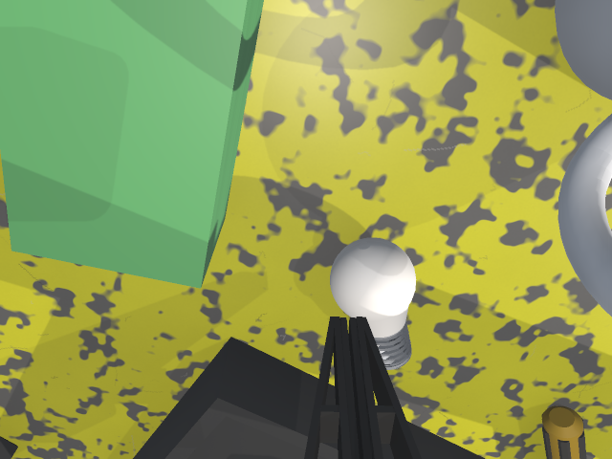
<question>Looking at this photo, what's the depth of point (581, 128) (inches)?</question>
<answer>From where the picture was taken, point (581, 128) is about 5.3 in away.</answer>
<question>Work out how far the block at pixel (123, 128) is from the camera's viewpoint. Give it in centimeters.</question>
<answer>The range from the camera to the block at pixel (123, 128) is 9.6 cm.</answer>
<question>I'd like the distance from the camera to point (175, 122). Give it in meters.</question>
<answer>Measured from the camera, point (175, 122) is 0.095 m away.</answer>
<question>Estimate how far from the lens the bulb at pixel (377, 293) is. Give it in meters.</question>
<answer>The z-distance from the camera to the bulb at pixel (377, 293) is 0.133 m.</answer>
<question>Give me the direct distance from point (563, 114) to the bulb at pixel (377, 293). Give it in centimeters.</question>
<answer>The distance of point (563, 114) from the bulb at pixel (377, 293) is about 7.8 cm.</answer>
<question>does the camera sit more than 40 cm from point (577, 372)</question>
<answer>No.</answer>
